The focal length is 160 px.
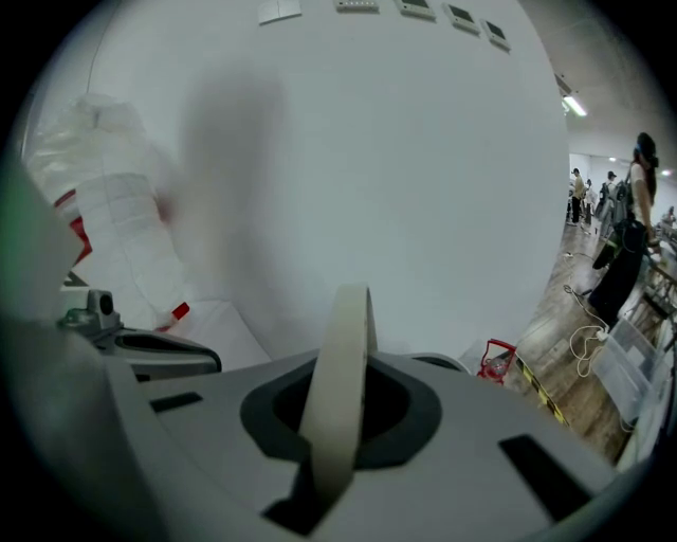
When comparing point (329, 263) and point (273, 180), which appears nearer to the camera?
point (273, 180)

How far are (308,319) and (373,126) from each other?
426 mm

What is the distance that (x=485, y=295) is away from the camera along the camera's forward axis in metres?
0.41

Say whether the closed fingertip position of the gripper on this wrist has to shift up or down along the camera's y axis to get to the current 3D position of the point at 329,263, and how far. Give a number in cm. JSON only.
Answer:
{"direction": "up", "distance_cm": 6.8}

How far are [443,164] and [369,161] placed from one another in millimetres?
152

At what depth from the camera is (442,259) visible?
339 mm

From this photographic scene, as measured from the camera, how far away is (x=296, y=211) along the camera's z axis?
27.5 cm

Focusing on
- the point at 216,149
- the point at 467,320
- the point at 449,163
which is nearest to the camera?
the point at 216,149

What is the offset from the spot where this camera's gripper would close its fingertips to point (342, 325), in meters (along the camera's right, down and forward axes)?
(0.007, -0.019, -0.010)

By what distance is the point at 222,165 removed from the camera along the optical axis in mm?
223

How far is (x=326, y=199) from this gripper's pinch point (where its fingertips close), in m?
0.24

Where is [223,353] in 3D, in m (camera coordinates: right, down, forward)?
(-0.254, 0.178, 0.275)

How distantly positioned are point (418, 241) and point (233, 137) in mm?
415

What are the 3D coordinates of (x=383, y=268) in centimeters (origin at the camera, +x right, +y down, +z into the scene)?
(8.9, -0.4, 33.7)

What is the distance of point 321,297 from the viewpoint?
357mm

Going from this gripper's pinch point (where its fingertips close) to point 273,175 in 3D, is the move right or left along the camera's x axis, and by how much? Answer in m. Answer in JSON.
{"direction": "left", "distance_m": 0.114}

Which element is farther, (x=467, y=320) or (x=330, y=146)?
(x=467, y=320)

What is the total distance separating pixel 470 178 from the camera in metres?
0.26

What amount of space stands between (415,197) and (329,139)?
188 mm

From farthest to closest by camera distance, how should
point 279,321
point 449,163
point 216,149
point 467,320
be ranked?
point 467,320, point 279,321, point 449,163, point 216,149

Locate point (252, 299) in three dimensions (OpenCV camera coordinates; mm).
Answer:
(-210, 67, 343)

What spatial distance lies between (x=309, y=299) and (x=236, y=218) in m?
0.23

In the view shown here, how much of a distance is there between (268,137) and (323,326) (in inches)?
16.61

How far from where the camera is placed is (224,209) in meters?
0.26

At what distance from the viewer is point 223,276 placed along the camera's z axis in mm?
315

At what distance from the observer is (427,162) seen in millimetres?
248

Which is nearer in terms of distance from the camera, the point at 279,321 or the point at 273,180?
the point at 273,180
